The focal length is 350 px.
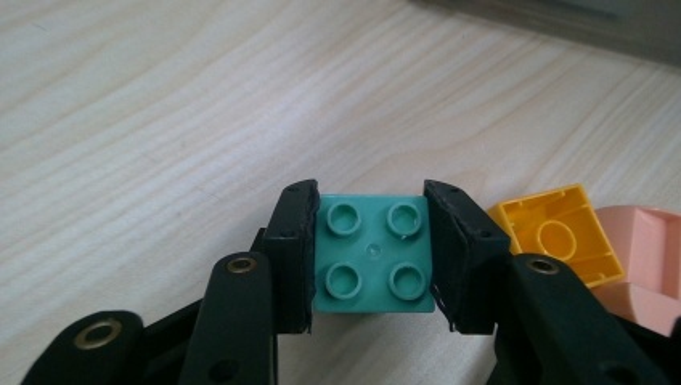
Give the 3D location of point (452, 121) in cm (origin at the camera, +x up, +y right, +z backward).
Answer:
(3.0, 4.8, -14.6)

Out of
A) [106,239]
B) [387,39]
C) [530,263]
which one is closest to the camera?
[530,263]

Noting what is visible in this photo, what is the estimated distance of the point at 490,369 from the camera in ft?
0.375

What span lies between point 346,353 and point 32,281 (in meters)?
0.103

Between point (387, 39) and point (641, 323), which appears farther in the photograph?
point (387, 39)

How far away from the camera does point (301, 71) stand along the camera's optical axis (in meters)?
0.147

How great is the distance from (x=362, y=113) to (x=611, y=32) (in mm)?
137

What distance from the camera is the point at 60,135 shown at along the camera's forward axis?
128 millimetres

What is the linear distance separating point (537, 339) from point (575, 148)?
12.1 cm

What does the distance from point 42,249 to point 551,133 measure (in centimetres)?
19.8

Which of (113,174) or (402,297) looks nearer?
(402,297)

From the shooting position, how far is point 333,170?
0.437 ft

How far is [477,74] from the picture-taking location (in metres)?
0.156

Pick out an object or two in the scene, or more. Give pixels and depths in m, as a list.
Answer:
- teal block [371,255]: 0.089 m
- pink block [648,257]: 0.113 m
- yellow block [556,233]: 0.111 m

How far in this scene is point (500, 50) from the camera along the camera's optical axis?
0.533 ft

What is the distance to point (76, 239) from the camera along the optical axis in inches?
4.55

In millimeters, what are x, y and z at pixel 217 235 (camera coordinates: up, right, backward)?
(-15, -42, -121)

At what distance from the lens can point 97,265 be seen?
0.373ft
